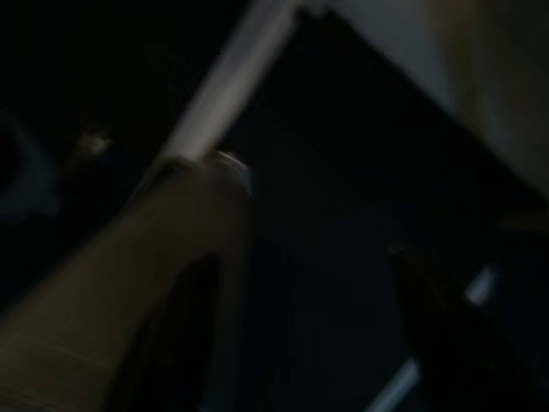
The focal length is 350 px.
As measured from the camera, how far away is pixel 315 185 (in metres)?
0.67

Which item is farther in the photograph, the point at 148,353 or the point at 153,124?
the point at 153,124

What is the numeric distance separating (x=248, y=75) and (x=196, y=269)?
0.56 metres

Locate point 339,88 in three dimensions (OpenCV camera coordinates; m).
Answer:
(0.114, -0.213, 0.624)

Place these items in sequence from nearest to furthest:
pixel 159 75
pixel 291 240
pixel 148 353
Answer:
pixel 148 353 → pixel 159 75 → pixel 291 240

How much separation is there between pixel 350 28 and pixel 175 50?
30.2cm

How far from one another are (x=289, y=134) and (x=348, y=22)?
8.52 inches

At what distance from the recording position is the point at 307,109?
0.63 m

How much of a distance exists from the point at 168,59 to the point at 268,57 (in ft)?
0.55

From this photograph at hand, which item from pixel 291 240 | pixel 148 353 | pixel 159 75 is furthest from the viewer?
pixel 291 240

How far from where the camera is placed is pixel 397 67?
2.070ft

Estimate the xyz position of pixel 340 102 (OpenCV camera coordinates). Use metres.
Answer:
(0.117, -0.190, 0.631)

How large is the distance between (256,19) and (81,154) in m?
0.37

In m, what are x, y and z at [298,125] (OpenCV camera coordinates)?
(0.040, -0.147, 0.632)

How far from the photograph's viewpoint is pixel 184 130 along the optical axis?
60.6cm

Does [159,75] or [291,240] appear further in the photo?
[291,240]

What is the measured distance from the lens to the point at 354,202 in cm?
68.8

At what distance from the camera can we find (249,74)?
0.60 metres

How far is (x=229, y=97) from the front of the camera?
0.60 metres

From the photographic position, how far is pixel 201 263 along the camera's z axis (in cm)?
8.8

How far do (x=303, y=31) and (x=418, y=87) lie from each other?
24.0 cm

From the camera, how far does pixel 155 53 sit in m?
0.56

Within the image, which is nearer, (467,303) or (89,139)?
(467,303)
